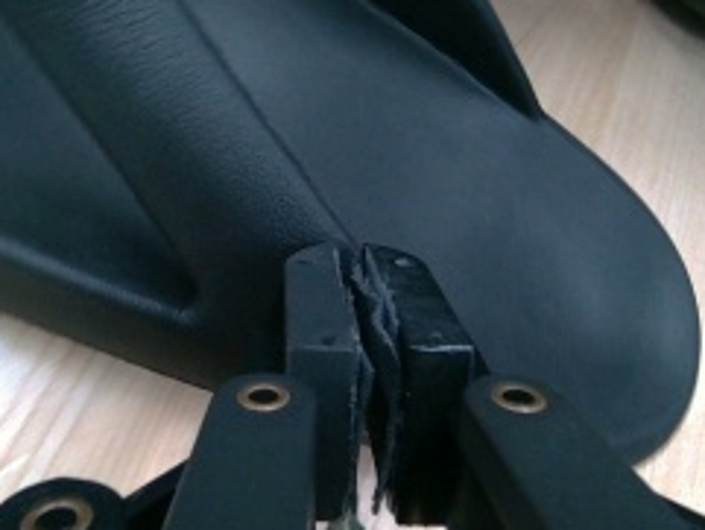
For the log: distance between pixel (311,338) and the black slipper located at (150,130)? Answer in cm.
around 3.9 centimeters

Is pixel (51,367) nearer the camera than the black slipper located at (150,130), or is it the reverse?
the black slipper located at (150,130)

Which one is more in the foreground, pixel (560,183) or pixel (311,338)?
pixel (311,338)

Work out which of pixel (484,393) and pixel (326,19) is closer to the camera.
pixel (484,393)

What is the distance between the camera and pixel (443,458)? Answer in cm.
around 8.1 centimeters

